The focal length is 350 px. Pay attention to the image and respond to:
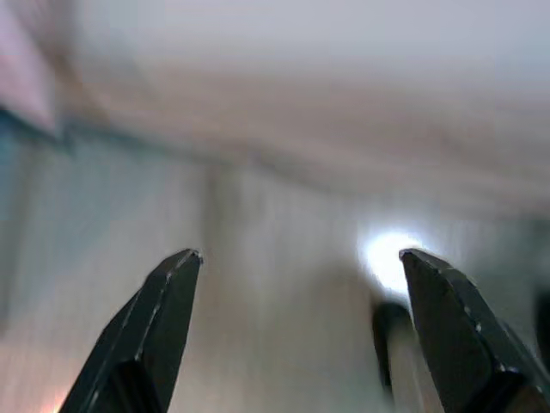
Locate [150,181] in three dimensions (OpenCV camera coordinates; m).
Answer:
(-0.282, -0.055, 0.782)

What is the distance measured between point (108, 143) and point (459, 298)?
2.834 ft

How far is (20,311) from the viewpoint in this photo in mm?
801

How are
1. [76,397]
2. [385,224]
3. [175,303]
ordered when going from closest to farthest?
[76,397] → [175,303] → [385,224]

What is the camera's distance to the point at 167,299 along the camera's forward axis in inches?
3.15

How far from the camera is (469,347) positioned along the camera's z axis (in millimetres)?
73

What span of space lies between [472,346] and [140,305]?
0.07m

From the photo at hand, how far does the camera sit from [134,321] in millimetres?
73

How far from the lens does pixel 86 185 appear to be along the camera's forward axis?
80.2 centimetres

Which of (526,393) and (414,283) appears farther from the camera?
(414,283)

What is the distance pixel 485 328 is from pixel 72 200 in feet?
2.94

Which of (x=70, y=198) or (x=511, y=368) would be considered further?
(x=70, y=198)

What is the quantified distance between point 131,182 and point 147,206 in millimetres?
68

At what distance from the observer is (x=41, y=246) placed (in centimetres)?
80.4

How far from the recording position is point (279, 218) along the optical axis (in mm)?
691

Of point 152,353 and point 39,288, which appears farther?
point 39,288

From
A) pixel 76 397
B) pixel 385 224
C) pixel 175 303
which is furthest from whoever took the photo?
pixel 385 224

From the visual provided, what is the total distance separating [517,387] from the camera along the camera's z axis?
6.4 centimetres

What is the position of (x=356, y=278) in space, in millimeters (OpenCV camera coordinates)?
(146, 133, 636)

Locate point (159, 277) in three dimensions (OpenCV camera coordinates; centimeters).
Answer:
(-2.9, 1.8, 8.7)

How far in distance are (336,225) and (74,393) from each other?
2.010 feet

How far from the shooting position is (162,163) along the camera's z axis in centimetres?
77.9
